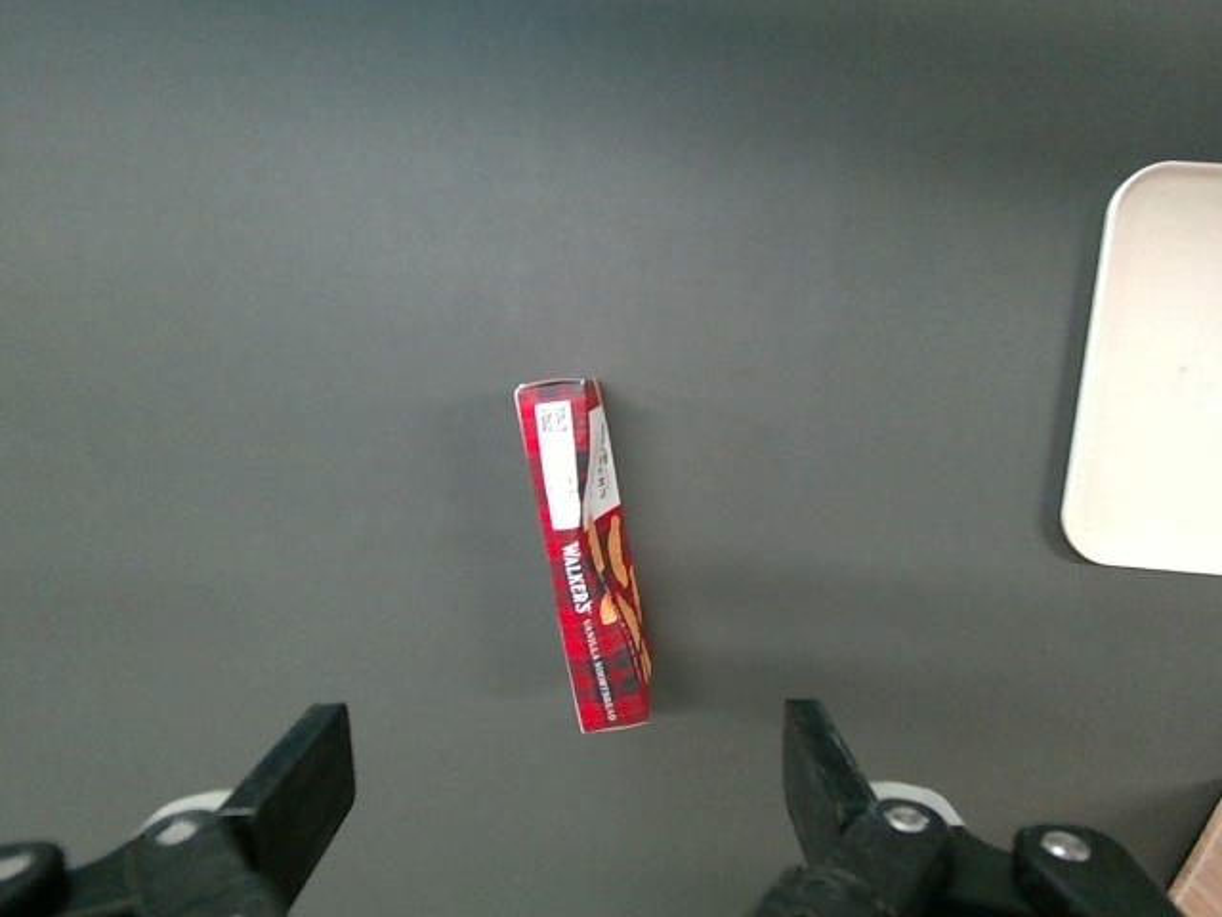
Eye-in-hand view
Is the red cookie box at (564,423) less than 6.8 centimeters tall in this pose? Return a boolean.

false

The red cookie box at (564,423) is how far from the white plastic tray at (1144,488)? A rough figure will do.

That's roughly 40 centimeters.

